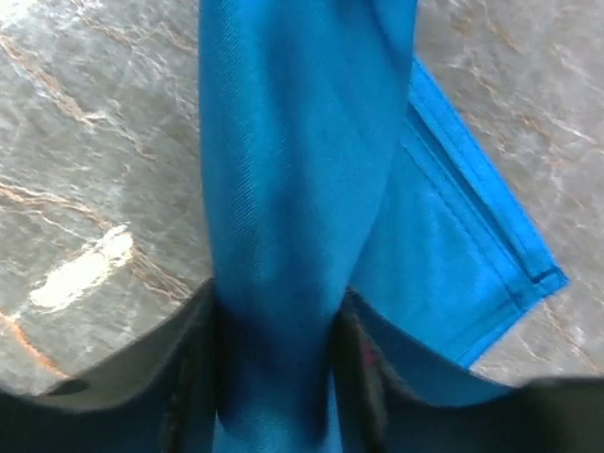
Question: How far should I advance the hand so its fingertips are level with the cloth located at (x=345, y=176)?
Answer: 0.006 metres

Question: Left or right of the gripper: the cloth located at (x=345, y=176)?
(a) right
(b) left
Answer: (a) right

